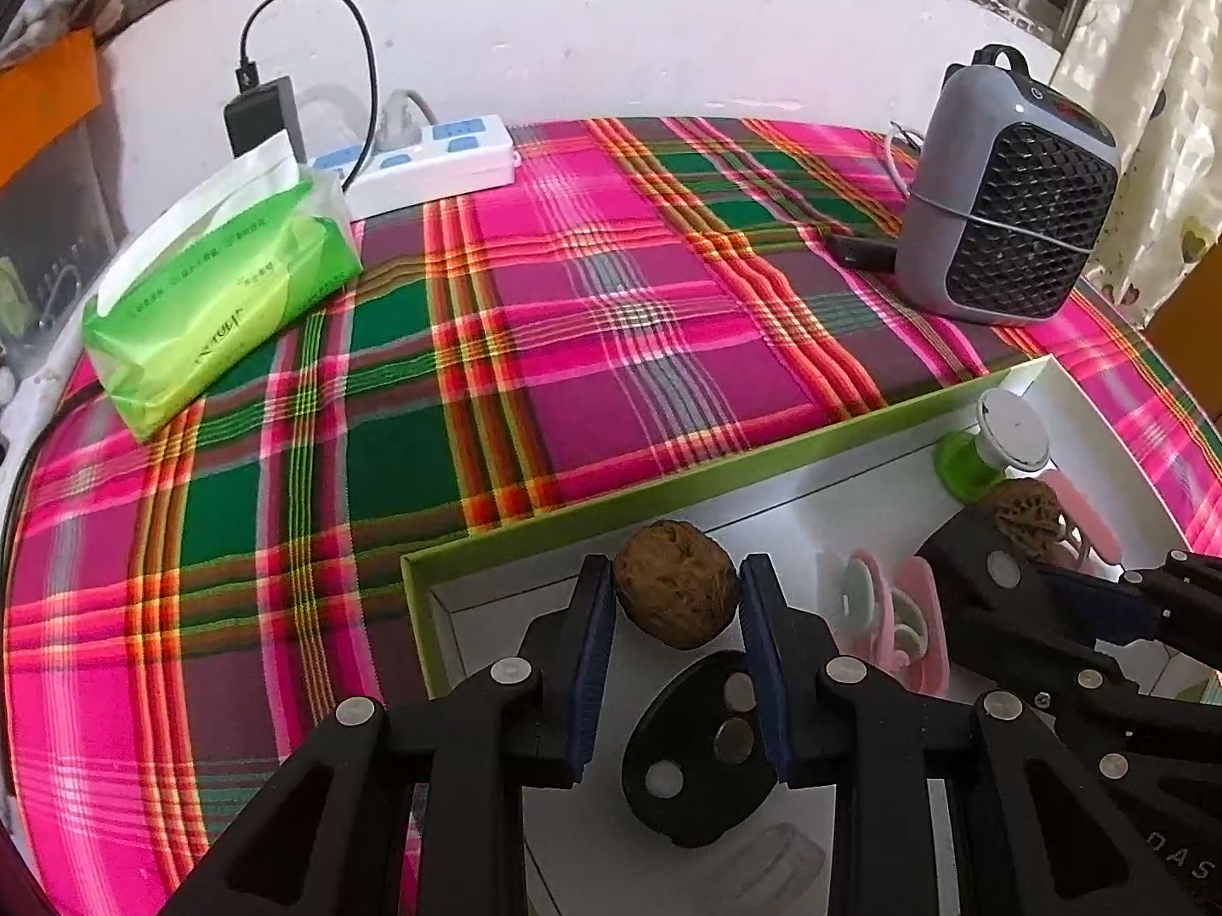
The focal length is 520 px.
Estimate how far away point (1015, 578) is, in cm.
12.6
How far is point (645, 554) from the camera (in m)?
0.112
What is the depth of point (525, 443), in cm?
16.1
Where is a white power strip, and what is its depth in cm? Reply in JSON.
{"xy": [429, 156], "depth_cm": 24.3}
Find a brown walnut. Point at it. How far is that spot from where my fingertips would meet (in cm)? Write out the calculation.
Where the fingertips would meet: pixel (674, 573), depth ≈ 13.1 cm
Brown walnut: pixel (673, 583), depth ≈ 10.8 cm
Forward = object depth - fingertip depth = 10.8 - 13.1 = -2.3 cm
Right of the fingertips ≈ 0.0 cm
Down from the fingertips ≈ -0.4 cm
Total distance = √(forward² + right² + down²) = √((-2.3)² + 0.0² + (-0.4)²) = 2.3 cm
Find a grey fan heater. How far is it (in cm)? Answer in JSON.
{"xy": [1007, 191], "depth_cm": 17.8}
